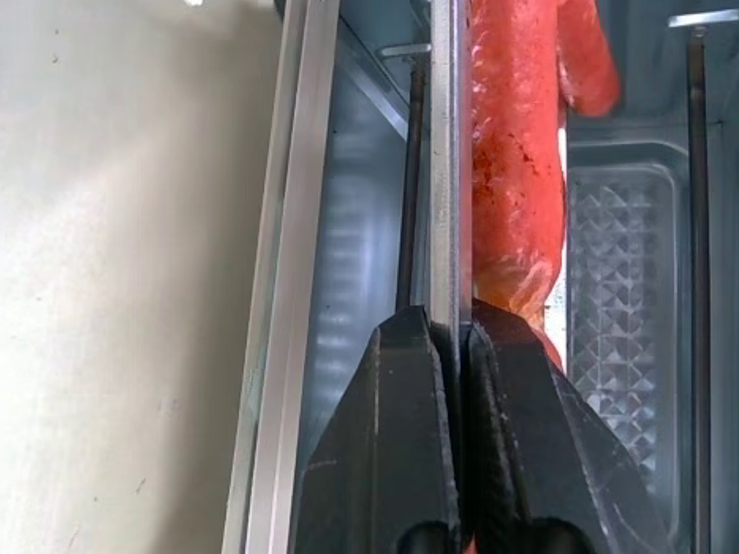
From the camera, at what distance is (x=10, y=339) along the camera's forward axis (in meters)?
0.172

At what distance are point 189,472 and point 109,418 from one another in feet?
0.133

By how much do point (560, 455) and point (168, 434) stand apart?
0.186 meters

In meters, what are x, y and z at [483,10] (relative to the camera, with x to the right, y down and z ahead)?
(0.018, -0.043, 0.098)

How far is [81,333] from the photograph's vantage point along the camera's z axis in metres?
0.194

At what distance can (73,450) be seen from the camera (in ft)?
0.624

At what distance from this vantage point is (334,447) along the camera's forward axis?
6.7cm

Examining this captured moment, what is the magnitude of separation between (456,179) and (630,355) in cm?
22.2

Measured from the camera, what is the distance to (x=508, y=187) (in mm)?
93

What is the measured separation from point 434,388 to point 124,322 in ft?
0.538

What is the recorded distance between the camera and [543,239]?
93 millimetres

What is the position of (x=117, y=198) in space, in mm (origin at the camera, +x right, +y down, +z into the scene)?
(-82, -26, 207)

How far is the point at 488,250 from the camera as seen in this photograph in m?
0.091

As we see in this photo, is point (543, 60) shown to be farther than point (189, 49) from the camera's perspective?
No

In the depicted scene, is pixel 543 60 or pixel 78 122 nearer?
pixel 543 60

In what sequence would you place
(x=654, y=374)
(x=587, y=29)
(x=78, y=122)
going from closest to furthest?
(x=587, y=29)
(x=78, y=122)
(x=654, y=374)

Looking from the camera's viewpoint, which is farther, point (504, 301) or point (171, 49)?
point (171, 49)

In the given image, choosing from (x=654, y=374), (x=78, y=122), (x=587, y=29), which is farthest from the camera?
(x=654, y=374)

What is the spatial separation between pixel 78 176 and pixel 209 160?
2.27 inches

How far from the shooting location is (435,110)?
0.095m

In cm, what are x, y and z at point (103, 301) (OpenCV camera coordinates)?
(-8.4, 0.8, 20.2)

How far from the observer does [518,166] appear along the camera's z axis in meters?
0.094

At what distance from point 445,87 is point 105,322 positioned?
15.0 cm
